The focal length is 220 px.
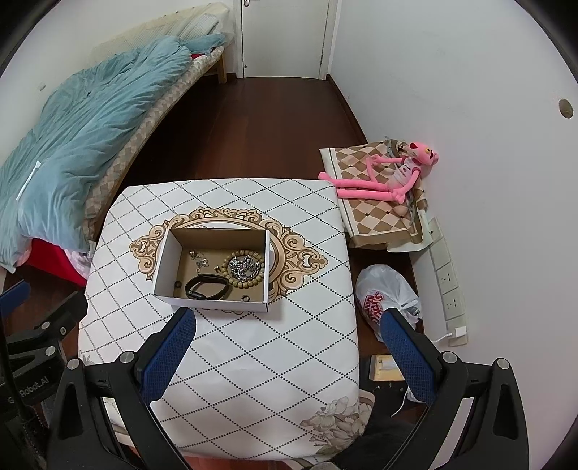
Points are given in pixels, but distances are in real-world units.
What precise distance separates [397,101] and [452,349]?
1053 mm

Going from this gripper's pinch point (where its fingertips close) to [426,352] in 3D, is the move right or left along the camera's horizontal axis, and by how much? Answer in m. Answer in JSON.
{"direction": "right", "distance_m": 0.055}

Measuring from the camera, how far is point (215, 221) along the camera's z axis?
1.463 feet

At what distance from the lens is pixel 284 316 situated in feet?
1.19

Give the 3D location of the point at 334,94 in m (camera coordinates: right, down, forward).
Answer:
(0.450, -1.439, 1.733)

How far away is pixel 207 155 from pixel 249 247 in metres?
1.05

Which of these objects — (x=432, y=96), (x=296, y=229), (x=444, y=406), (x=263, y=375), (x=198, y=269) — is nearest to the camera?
(x=444, y=406)

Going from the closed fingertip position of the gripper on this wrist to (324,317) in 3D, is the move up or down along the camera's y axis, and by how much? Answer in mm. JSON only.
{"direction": "down", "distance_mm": 87}

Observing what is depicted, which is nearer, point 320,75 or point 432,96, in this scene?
point 432,96

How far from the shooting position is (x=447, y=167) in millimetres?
569

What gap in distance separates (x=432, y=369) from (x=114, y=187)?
2.748ft

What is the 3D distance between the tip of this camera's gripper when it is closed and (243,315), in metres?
0.26

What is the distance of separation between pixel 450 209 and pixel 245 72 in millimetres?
2312

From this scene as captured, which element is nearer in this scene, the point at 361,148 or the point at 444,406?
the point at 444,406

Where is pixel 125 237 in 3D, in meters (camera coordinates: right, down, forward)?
(-0.373, -0.019, 0.416)

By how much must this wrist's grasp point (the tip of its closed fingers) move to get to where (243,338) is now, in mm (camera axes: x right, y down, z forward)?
(-73, 117, 214)

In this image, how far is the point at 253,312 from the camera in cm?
36.5

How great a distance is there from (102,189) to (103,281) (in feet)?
1.13

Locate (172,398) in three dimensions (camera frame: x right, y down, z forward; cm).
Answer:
(-19.5, 26.1, 27.7)

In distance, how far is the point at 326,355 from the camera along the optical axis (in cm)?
33.4

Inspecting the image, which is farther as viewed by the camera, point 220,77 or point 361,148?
point 220,77

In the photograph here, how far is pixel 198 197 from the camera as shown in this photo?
47.5 centimetres

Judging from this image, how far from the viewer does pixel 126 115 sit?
0.54 meters

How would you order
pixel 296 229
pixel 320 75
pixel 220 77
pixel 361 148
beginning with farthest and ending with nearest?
1. pixel 320 75
2. pixel 220 77
3. pixel 361 148
4. pixel 296 229

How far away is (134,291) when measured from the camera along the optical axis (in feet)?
1.19

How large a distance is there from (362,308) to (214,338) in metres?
0.53

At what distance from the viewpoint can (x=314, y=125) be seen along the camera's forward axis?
141.1 cm
